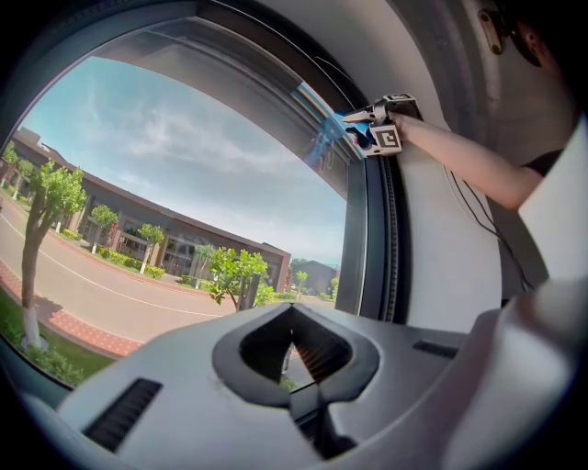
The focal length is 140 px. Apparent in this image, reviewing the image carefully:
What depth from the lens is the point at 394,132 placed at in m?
0.20

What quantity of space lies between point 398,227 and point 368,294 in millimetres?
200

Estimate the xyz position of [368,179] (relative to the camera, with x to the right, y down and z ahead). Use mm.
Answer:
(261, -195, 421)

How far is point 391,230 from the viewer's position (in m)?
0.33

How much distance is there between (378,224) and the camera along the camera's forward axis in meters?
0.35

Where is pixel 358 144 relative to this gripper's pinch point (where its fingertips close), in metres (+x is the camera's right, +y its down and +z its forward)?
(0.168, -0.298, 0.199)

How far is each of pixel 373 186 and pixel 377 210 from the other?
0.303 feet

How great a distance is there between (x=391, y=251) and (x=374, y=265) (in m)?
0.06

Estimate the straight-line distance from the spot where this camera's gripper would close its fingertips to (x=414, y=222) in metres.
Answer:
0.43

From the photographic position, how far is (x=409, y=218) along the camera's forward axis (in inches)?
13.60

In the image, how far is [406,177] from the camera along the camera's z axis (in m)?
0.38

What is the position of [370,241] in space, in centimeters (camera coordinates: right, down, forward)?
(21.6, 1.7, 35.5)

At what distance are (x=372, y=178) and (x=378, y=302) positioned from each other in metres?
0.39

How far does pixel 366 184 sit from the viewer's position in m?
0.43

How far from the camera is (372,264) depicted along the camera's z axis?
33.2cm

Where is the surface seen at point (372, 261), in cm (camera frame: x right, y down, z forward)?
(21.1, 6.7, 33.4)

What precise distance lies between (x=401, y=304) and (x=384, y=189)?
339 mm

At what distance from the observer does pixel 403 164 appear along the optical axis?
38.9 centimetres

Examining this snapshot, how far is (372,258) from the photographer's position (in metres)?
0.34

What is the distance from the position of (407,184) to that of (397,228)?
0.18 m
